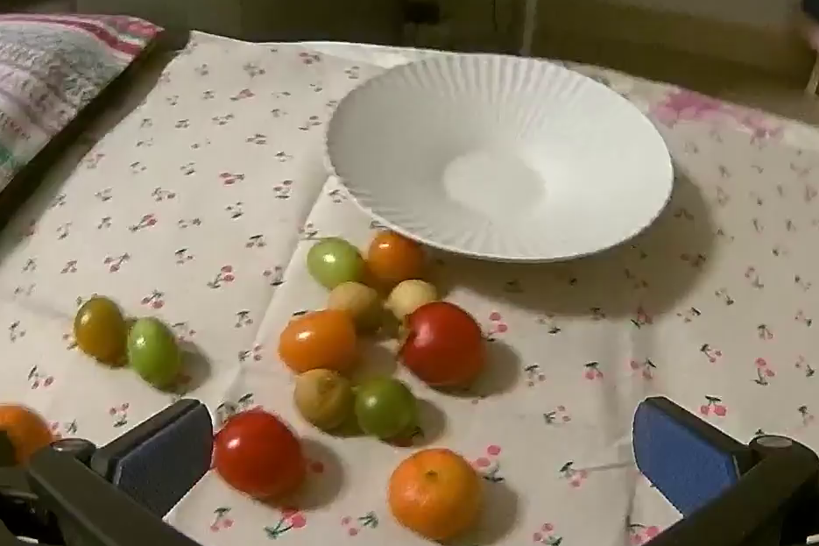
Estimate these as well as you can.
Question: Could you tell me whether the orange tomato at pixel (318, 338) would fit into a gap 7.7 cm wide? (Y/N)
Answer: Y

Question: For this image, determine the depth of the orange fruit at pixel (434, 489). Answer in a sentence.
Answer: Measured from the camera, the orange fruit at pixel (434, 489) is 24.3 cm away.

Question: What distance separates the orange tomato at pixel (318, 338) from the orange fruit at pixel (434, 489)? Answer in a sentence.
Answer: Going straight from the orange tomato at pixel (318, 338) to the orange fruit at pixel (434, 489) covers 9.3 cm.

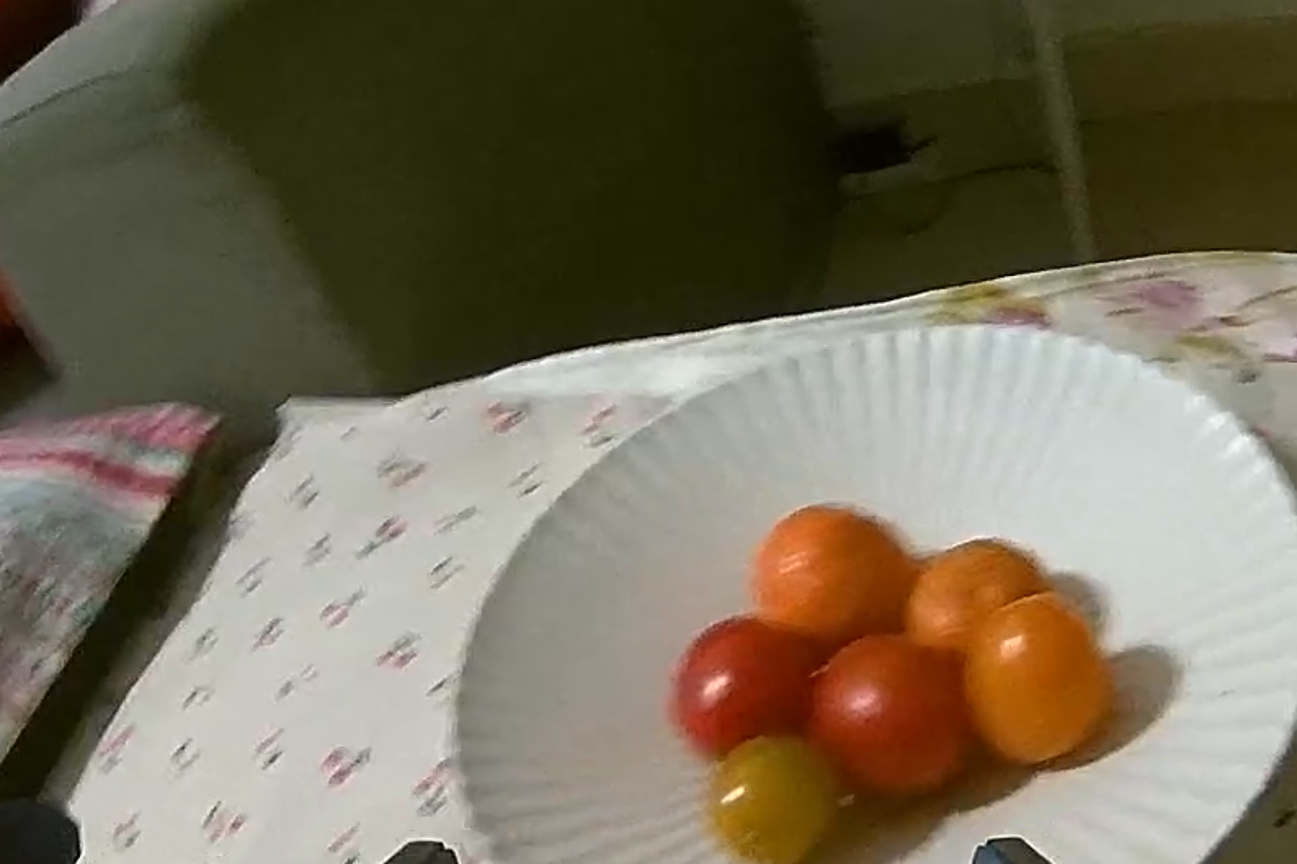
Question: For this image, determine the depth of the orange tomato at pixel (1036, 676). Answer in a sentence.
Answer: Measured from the camera, the orange tomato at pixel (1036, 676) is 25.3 cm away.

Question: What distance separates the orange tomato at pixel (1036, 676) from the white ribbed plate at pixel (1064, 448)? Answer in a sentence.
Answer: Going straight from the orange tomato at pixel (1036, 676) to the white ribbed plate at pixel (1064, 448) covers 9.2 cm.

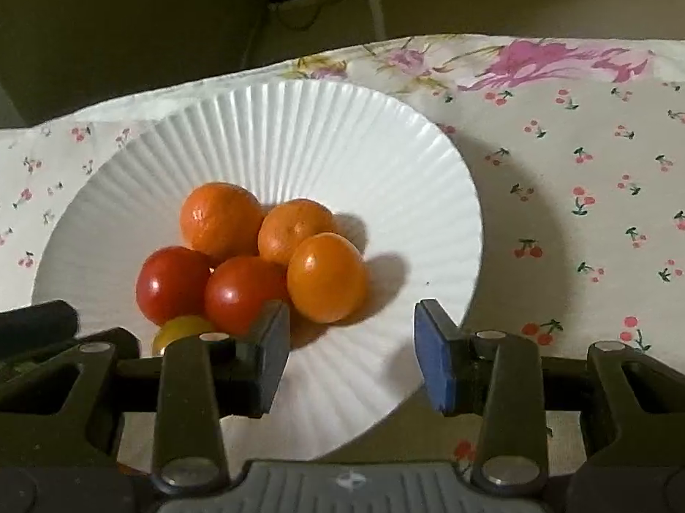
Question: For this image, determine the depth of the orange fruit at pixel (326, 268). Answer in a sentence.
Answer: Measured from the camera, the orange fruit at pixel (326, 268) is 20.6 cm away.

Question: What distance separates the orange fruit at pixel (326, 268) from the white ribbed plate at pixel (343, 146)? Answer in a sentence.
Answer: Going straight from the orange fruit at pixel (326, 268) to the white ribbed plate at pixel (343, 146) covers 8.8 cm.

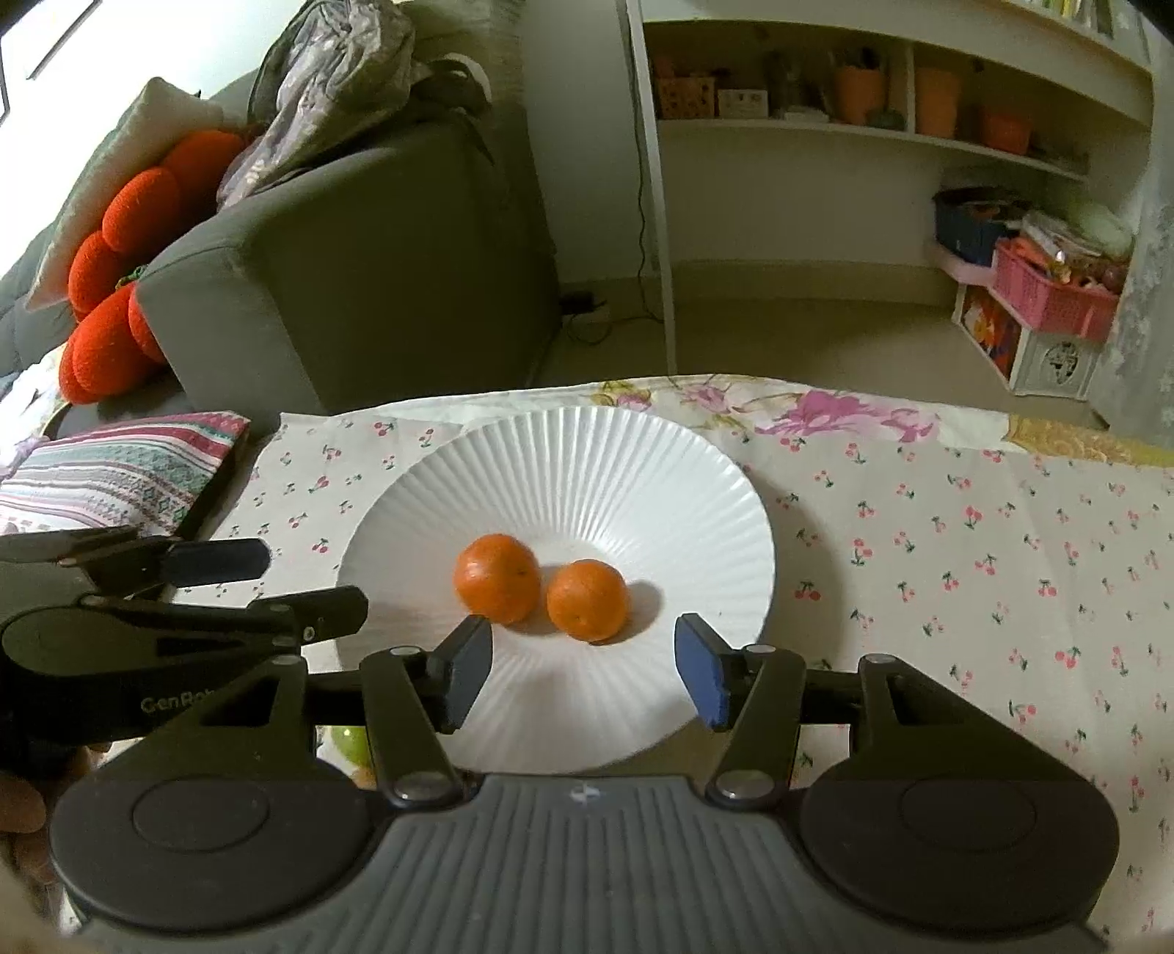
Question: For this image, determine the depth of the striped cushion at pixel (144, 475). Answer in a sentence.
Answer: Measured from the camera, the striped cushion at pixel (144, 475) is 34.6 cm away.

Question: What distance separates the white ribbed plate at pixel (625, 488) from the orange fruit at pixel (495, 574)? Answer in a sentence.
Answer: Going straight from the white ribbed plate at pixel (625, 488) to the orange fruit at pixel (495, 574) covers 9.1 cm.

